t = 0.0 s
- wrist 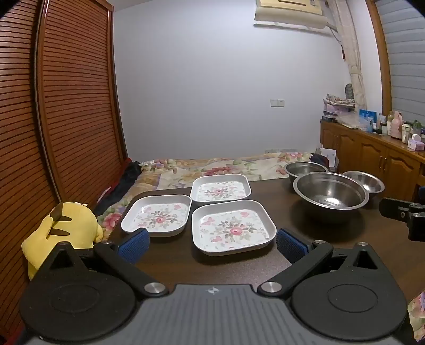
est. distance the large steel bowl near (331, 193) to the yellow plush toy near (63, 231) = 85.2 cm
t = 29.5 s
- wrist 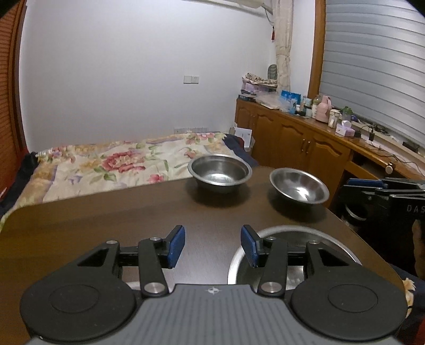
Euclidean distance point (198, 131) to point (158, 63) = 89.5 cm
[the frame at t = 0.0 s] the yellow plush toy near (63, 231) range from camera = 55.6 cm
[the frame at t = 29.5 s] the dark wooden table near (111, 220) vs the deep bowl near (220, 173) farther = the deep bowl
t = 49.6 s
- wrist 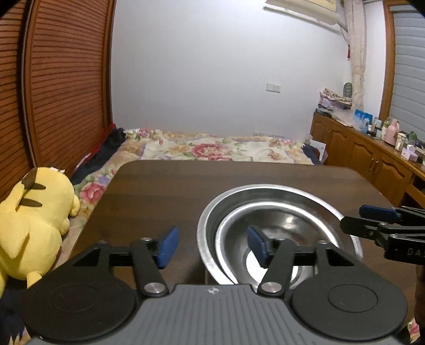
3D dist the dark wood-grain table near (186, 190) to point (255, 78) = 197.8 cm
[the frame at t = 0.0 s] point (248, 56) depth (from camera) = 183.6 cm
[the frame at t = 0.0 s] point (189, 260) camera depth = 32.0 cm
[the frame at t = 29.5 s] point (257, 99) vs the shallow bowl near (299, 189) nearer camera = the shallow bowl near (299, 189)
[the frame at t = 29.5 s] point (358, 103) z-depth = 128.3 cm
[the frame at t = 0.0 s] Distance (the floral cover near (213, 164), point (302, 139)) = 134.5 cm
